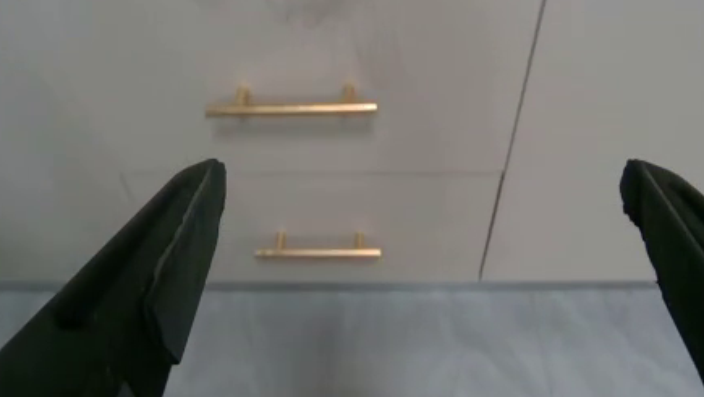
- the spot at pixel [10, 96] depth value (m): 0.543
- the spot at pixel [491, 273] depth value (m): 0.782
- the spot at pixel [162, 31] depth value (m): 0.469
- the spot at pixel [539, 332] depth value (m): 0.817
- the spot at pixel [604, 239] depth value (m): 0.700
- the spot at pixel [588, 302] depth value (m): 0.844
